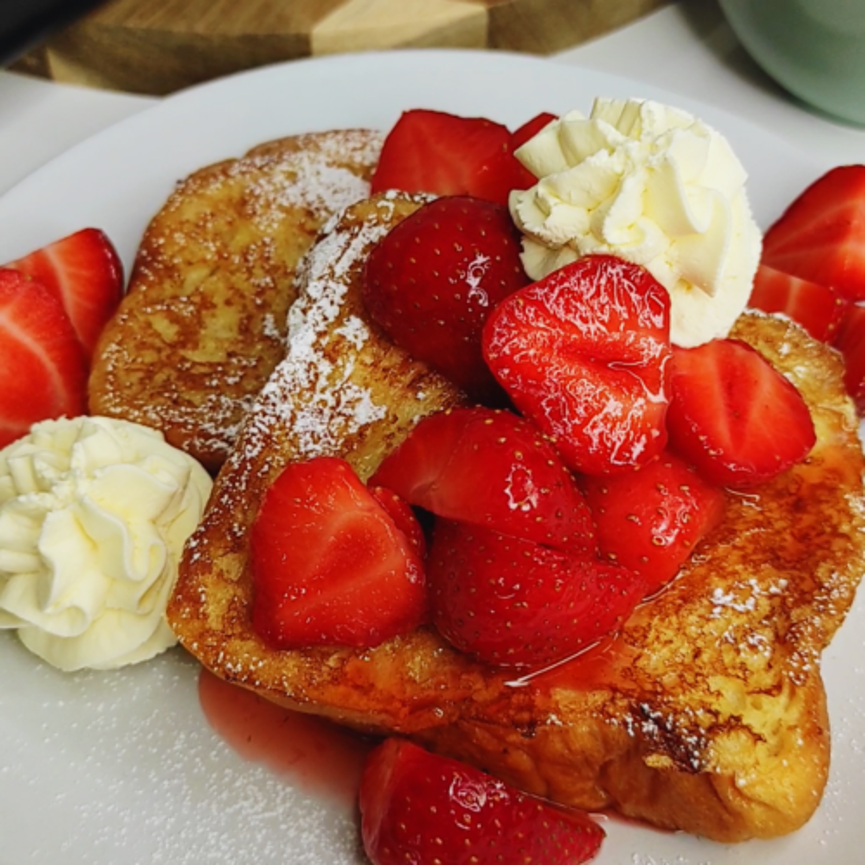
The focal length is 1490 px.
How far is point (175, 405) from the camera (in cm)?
33.9
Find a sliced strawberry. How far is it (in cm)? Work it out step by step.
Position in the image: (490, 478)
Opposite edges: (400, 445), (590, 516)
Size in pixels = sqrt((590 - 400)**2 + (516 - 445)**2) = 203 px
Real size ~ 3.7 cm
Distance = focal length * real size / size in pixels = 1490 * 3.7 / 203 = 27.2 cm
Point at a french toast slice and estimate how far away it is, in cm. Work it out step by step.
Position in the image: (222, 286)
Opposite edges: (139, 421), (319, 134)
Size in pixels = sqrt((319 - 139)**2 + (421 - 134)**2) = 339 px
Real size ~ 8.3 cm
Distance = focal length * real size / size in pixels = 1490 * 8.3 / 339 = 36.5 cm
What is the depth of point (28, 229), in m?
0.363
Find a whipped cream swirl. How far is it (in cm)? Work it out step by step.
Position in the image: (644, 208)
Opposite edges: (535, 137), (753, 277)
Size in pixels = sqrt((753 - 535)**2 + (277 - 137)**2) = 259 px
Real size ~ 5.2 cm
Distance = focal length * real size / size in pixels = 1490 * 5.2 / 259 = 29.9 cm
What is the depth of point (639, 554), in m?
0.282
